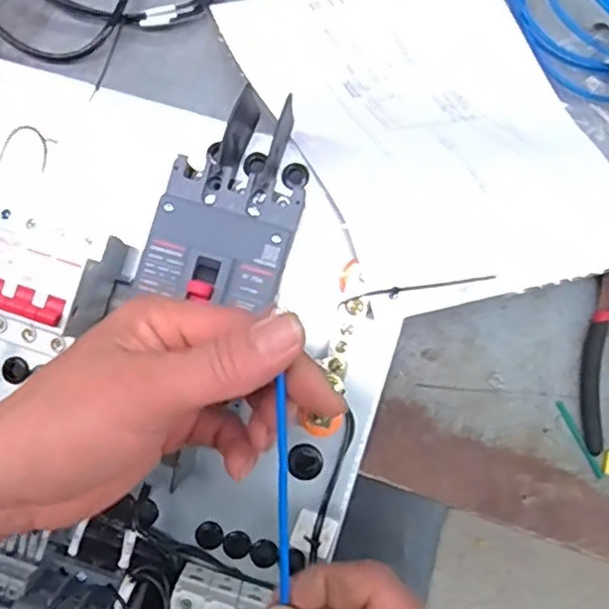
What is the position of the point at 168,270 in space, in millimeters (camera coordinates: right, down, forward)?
(-74, -18, 346)

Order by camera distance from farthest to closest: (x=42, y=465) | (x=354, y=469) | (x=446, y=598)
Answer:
(x=446, y=598) > (x=354, y=469) > (x=42, y=465)

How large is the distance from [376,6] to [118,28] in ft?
0.646

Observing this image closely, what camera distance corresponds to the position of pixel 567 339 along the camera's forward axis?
45.0cm

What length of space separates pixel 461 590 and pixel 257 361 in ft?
3.072

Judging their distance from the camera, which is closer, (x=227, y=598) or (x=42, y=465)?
(x=42, y=465)

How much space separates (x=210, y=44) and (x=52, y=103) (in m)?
0.137

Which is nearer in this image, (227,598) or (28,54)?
(227,598)

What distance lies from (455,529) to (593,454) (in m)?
0.685

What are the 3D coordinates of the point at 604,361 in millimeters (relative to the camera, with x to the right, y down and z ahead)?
(197, 38, 447)

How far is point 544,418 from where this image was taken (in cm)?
43.5

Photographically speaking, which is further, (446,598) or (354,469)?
(446,598)

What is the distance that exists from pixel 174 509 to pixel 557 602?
2.623ft

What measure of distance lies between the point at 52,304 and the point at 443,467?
0.851 feet

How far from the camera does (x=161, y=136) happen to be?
0.434m

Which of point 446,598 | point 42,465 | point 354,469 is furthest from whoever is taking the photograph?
point 446,598

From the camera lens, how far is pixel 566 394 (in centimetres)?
44.1

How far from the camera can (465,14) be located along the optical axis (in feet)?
1.680

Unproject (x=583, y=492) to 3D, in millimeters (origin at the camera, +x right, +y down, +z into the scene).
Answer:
(175, 118, 424)

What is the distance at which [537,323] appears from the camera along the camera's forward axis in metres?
0.452

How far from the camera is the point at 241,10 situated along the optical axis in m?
0.492

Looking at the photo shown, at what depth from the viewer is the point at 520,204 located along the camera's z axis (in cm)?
42.8

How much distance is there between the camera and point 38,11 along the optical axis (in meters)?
0.476
